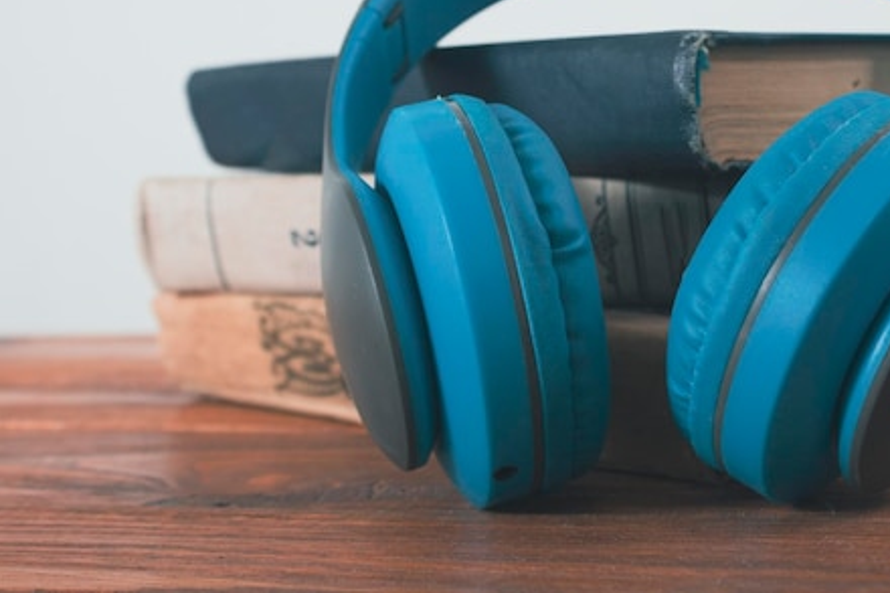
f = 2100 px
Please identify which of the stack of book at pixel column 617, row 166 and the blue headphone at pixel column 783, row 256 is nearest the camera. the blue headphone
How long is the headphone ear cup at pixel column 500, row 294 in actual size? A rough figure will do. ~3 inches
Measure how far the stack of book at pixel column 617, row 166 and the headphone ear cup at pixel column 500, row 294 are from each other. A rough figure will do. ~3 inches
